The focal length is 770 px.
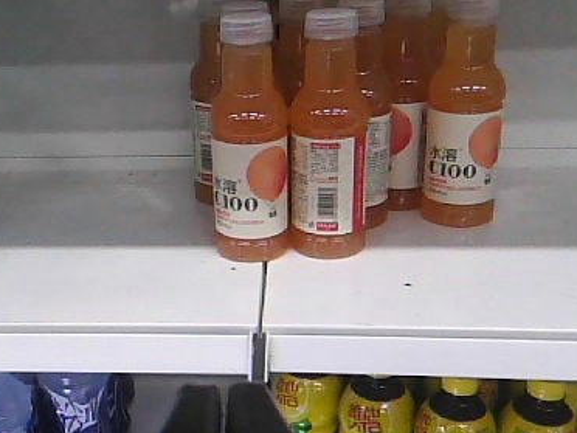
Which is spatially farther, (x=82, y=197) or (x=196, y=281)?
(x=82, y=197)

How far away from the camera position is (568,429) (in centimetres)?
64.6

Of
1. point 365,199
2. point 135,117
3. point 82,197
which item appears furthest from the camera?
point 135,117

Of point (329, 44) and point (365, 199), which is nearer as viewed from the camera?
point (329, 44)

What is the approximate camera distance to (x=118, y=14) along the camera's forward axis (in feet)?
2.612

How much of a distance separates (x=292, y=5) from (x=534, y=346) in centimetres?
33.4

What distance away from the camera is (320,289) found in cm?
59.7

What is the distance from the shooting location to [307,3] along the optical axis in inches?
25.66

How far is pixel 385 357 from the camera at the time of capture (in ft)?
1.781

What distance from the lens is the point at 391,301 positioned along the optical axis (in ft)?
1.899

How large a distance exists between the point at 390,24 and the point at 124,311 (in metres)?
0.342

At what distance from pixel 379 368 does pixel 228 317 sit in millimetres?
113

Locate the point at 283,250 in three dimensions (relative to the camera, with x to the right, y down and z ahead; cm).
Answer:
(-0.5, 2.9, 65.1)

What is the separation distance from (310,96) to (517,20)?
300 mm

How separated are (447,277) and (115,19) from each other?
43.6 cm

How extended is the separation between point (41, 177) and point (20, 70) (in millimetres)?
117

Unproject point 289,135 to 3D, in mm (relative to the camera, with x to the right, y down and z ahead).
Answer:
(0, -65, 625)

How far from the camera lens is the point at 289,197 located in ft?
2.113

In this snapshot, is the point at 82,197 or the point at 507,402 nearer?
the point at 507,402

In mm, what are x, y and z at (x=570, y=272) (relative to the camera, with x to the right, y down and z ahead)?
(218, 44, 622)

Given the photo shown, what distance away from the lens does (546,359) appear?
536mm

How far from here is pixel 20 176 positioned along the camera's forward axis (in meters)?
0.837

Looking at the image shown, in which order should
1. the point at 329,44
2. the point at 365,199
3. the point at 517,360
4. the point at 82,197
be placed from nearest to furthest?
the point at 517,360 → the point at 329,44 → the point at 365,199 → the point at 82,197
